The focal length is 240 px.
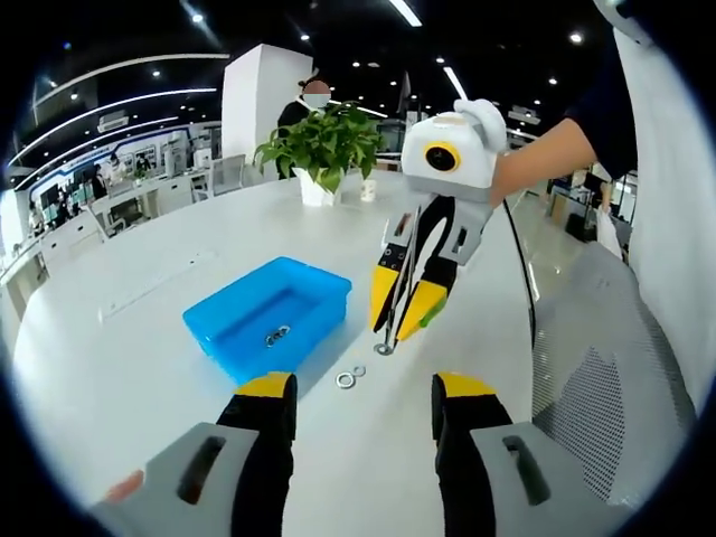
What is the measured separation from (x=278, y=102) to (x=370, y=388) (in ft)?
11.846

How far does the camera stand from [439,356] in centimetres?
24.4

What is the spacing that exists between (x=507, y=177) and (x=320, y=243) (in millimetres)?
374

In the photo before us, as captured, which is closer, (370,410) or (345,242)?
(370,410)

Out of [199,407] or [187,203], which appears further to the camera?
[187,203]

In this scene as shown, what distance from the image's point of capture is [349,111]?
603 millimetres

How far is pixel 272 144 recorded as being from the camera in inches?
24.52

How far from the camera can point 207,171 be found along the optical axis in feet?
6.911

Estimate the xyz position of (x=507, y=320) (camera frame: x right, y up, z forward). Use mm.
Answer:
(212, -74, 295)

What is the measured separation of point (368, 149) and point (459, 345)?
0.573m

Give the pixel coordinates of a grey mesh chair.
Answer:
[604,382]

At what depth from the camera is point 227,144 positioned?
2.812 metres

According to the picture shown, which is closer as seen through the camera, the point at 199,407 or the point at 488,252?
the point at 199,407

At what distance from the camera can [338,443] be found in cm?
15.5

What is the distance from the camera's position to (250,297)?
281 millimetres

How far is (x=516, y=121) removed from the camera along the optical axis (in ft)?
12.817

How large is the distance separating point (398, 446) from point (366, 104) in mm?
5785

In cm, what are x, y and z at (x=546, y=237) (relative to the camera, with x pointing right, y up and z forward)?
(332.5, 58.1, 331.1)
